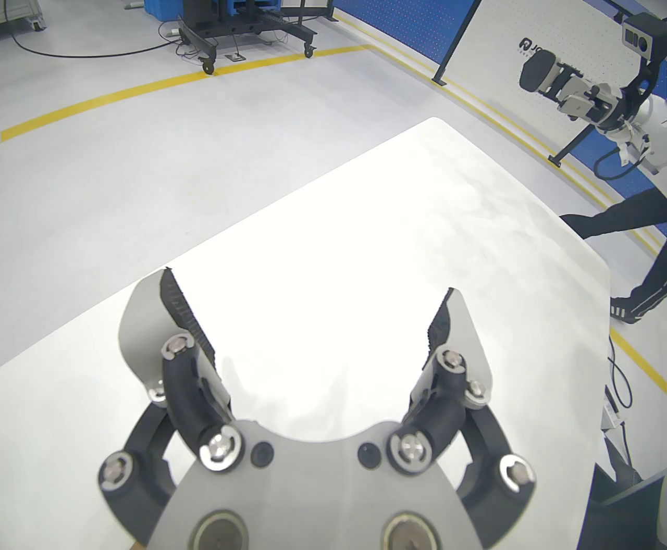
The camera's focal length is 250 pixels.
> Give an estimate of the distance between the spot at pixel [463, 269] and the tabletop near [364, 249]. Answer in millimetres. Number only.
182
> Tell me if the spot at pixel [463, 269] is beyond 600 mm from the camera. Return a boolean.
false
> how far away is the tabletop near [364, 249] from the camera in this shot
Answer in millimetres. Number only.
370
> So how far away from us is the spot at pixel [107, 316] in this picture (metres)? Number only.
0.234
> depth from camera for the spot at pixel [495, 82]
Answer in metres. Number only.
2.245
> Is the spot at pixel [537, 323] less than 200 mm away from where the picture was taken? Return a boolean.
false
